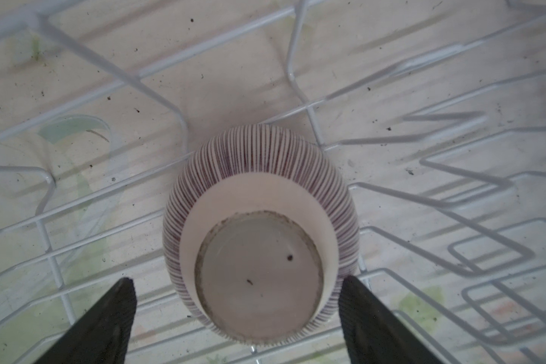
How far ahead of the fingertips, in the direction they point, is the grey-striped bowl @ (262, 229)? 12 millimeters
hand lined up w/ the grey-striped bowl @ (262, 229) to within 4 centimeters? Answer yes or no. yes
